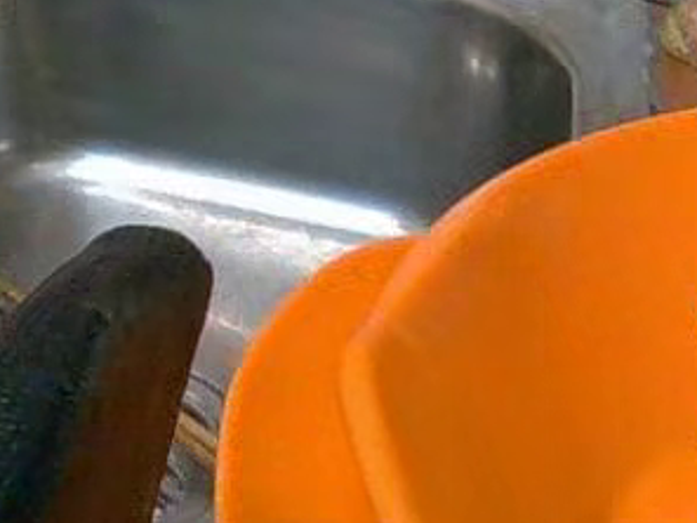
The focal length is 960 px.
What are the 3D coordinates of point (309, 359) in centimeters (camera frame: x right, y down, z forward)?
(-0.8, 2.0, 20.3)

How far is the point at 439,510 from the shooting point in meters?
0.131

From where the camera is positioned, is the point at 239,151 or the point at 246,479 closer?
the point at 246,479

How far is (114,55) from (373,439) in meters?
0.414

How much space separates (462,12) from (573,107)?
0.106m

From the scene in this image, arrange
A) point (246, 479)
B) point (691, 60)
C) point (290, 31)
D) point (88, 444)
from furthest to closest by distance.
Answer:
1. point (290, 31)
2. point (691, 60)
3. point (246, 479)
4. point (88, 444)

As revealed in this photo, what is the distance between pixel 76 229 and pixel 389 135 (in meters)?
0.171

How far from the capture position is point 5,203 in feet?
1.666

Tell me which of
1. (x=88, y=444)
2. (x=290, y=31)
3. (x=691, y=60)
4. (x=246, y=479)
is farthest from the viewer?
(x=290, y=31)

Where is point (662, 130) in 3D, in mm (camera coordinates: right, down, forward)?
(72, -30, 212)

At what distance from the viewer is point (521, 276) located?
0.599ft

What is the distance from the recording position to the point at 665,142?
0.211 metres

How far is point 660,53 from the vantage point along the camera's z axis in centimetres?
40.9

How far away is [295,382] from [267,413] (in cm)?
1.0

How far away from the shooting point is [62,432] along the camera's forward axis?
70 mm

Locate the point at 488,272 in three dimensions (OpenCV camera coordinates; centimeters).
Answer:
(2.6, 0.2, 17.6)

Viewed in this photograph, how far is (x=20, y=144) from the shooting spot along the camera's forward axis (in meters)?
0.513

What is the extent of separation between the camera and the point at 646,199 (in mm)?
206

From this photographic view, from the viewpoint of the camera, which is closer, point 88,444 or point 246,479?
point 88,444

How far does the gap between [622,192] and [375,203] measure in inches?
12.08

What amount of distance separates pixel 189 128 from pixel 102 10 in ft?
0.251

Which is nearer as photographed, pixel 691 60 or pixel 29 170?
pixel 691 60

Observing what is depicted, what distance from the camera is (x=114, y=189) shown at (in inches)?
20.66
